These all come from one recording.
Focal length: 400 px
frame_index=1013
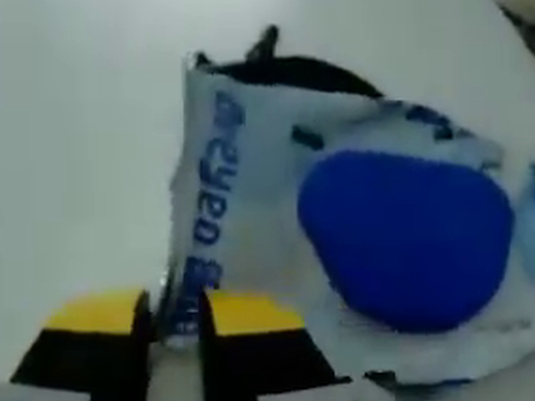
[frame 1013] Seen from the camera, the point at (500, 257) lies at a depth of 16.1 cm.
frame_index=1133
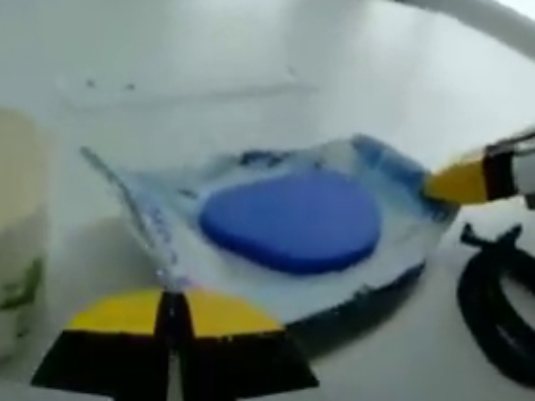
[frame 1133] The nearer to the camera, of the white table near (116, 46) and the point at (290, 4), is the white table near (116, 46).
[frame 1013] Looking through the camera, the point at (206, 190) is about 13.3 cm away.
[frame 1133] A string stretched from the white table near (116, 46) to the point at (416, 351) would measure 38.4 cm.
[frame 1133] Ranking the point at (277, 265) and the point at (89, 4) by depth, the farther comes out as the point at (89, 4).
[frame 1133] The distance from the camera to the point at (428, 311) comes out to 20.6 cm.
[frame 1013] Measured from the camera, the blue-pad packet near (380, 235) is 14.8 cm away.
